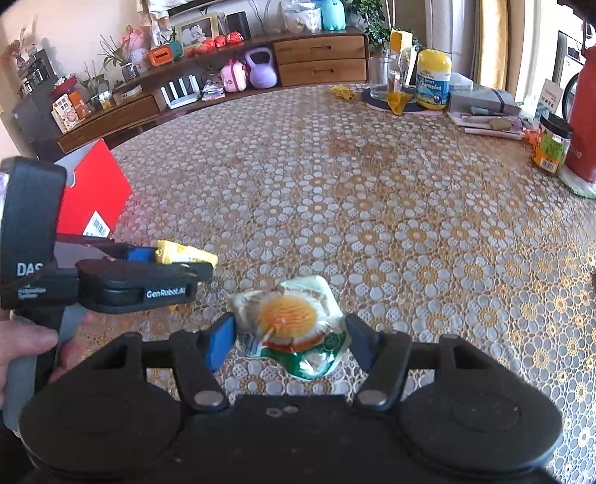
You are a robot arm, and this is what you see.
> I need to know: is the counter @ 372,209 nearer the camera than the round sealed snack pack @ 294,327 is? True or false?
false
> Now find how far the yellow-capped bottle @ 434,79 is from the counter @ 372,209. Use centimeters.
approximately 30.0 centimetres
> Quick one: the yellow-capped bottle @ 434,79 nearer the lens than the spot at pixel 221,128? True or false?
true
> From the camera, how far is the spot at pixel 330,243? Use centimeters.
approximately 26.2 centimetres
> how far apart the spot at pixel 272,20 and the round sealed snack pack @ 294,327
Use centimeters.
approximately 197.8 centimetres
